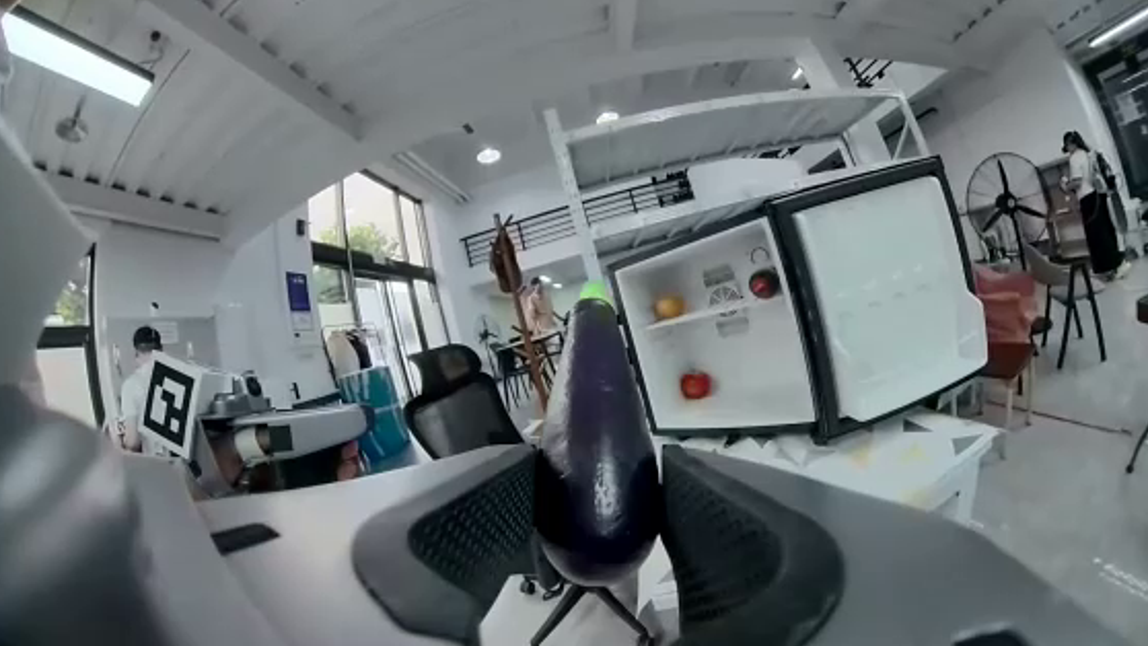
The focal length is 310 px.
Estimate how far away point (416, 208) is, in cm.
591.2
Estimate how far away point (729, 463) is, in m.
0.09
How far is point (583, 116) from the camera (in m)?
4.37
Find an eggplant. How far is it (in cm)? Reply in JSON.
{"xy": [599, 517], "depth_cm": 8.9}
